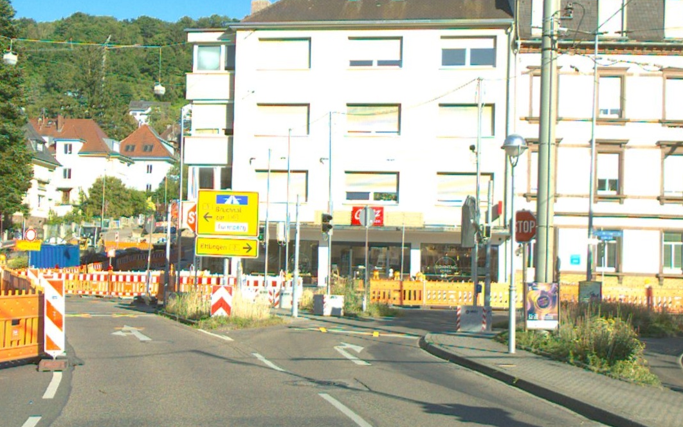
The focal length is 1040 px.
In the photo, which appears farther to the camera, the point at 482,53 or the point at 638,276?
the point at 482,53

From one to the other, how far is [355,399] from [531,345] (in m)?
8.22

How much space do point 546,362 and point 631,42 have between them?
33.9 m

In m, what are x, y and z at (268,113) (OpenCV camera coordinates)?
(-3.45, -4.49, 49.10)

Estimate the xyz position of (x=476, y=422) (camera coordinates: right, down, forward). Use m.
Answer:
(1.36, 2.01, 10.59)

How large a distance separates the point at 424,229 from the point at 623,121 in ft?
33.4

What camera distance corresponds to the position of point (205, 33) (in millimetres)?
50056

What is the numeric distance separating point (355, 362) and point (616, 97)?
34236 mm

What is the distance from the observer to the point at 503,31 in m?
48.1

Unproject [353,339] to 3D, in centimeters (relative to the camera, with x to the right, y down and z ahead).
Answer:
(26, 259, 2245)

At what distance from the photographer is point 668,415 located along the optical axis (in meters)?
11.1

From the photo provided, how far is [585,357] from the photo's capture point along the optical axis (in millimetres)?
17035

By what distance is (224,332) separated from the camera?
77.7 ft

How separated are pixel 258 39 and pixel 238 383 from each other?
37.0 m

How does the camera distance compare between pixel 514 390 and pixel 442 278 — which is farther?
pixel 442 278

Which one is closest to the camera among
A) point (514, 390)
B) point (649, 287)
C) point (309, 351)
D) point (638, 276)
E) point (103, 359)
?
point (514, 390)

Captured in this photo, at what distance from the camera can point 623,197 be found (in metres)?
48.0

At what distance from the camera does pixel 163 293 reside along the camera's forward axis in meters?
36.2

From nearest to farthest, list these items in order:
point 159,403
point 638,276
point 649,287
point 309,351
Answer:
point 159,403
point 309,351
point 649,287
point 638,276

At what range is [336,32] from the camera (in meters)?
48.8

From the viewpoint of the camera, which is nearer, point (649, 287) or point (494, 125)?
point (649, 287)

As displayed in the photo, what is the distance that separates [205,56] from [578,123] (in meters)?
17.7

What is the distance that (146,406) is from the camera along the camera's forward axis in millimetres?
11047
